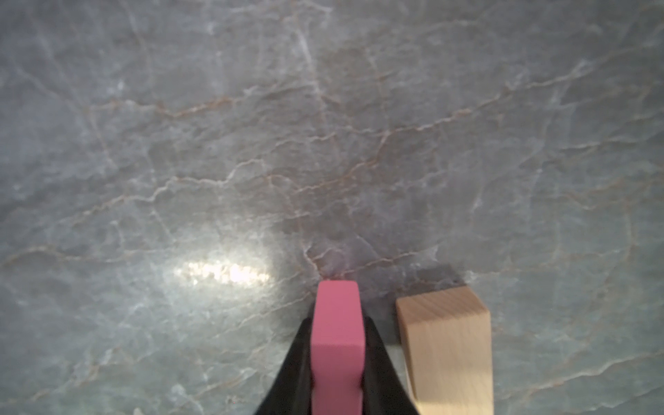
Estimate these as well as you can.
what is distance between point x=353, y=352 and point x=385, y=314
1) 0.064m
2) 0.030m

2

camera to point x=385, y=314 distance pls
1) 0.095m
2) 0.057m
3) 0.265m
4) 0.159m

1

depth of point x=353, y=352
1) 0.069m
2) 0.035m

1

Checking: how far is point x=531, y=151 from point x=357, y=98?
1) 0.062m
2) 0.098m

1

Please report the distance between the lens and point x=431, y=18.
1) 0.333m
2) 0.070m
3) 0.152m

2

How far do you reckon point x=309, y=392 is from point x=111, y=251?
1) 0.087m
2) 0.122m
3) 0.173m
4) 0.244m

1

